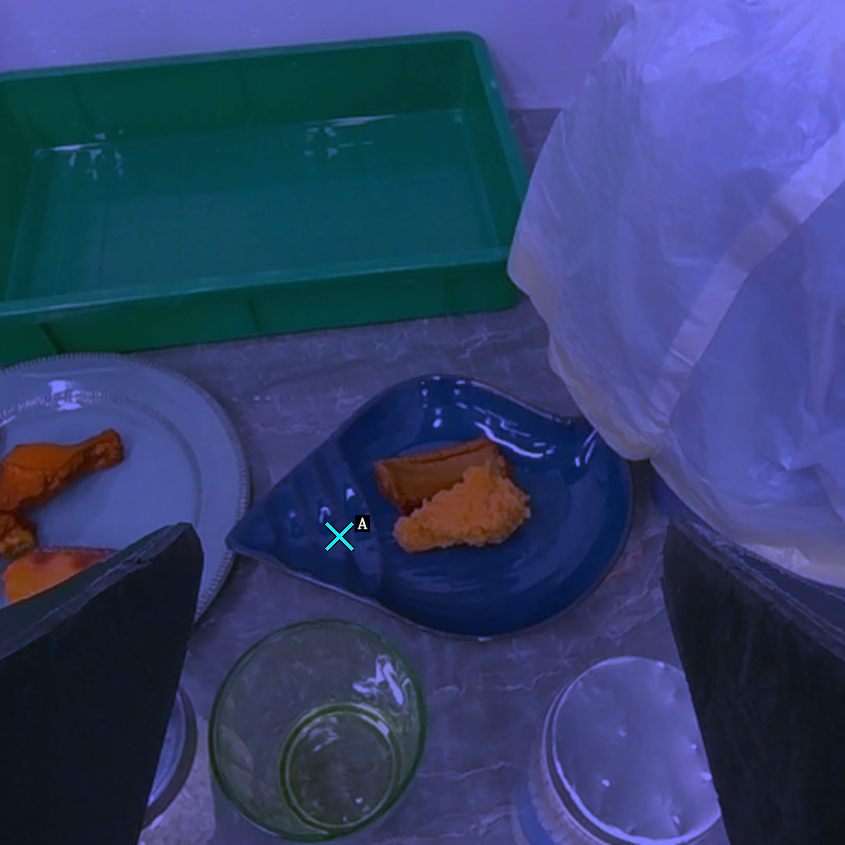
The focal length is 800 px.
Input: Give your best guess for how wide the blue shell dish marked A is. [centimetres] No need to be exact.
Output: 17 cm
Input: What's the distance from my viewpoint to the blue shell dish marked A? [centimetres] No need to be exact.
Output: 43 cm
